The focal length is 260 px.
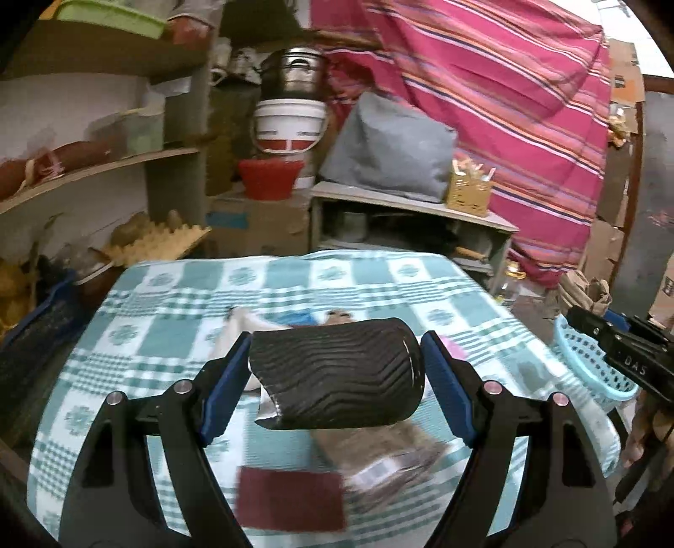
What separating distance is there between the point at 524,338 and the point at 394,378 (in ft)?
1.247

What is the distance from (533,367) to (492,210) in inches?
41.92

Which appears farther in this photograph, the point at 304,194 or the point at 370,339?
the point at 304,194

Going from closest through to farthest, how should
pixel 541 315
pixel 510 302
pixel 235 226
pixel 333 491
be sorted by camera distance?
1. pixel 333 491
2. pixel 235 226
3. pixel 510 302
4. pixel 541 315

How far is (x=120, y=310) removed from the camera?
0.305m

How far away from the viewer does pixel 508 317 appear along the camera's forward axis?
384mm

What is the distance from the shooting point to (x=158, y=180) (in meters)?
0.709

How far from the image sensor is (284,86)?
2.645ft

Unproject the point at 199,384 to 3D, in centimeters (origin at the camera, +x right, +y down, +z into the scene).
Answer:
(-4.5, 3.8, 7.1)

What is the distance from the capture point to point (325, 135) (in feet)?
3.345

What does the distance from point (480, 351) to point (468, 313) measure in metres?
0.091

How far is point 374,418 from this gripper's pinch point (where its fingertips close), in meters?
0.049

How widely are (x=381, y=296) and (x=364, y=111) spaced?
0.734 meters

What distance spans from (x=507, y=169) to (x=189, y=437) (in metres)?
1.407

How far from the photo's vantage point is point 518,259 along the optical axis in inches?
49.08

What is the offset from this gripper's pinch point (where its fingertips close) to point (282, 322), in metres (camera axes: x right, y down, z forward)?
(-0.075, 0.039, 0.216)

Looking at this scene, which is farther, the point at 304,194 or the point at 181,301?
the point at 304,194

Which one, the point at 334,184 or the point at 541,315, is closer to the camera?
the point at 334,184

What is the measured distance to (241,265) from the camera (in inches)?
18.02

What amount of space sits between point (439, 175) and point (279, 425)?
3.083 feet

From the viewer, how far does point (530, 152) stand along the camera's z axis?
0.962 m

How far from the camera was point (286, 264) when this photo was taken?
47.6 cm

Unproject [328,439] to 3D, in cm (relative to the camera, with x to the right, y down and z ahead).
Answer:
(-0.8, 15.1, 19.6)

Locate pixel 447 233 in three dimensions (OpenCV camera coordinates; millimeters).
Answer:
(455, -146, 1004)

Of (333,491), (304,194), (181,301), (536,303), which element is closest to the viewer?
(333,491)

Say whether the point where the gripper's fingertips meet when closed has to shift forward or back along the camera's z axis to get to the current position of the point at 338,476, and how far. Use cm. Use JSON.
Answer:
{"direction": "forward", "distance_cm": 2.5}

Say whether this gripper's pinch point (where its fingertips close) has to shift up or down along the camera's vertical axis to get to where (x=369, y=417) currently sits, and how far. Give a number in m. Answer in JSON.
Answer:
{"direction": "down", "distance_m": 0.025}
